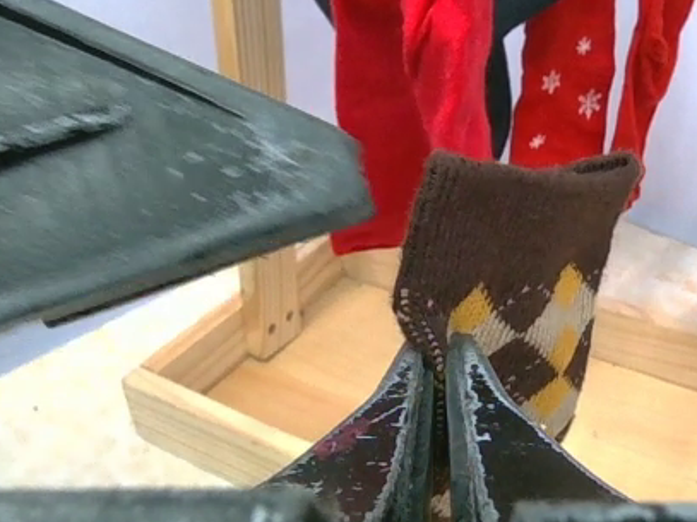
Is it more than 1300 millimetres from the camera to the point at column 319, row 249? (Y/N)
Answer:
N.
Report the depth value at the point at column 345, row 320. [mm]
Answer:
Around 616 millimetres.
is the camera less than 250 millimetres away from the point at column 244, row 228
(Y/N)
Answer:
Y.
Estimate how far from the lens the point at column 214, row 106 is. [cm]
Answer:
Around 10.7 centimetres.
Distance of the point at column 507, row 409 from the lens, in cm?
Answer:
Around 10.1 centimetres.
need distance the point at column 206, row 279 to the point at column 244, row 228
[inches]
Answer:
Around 23.5 inches.
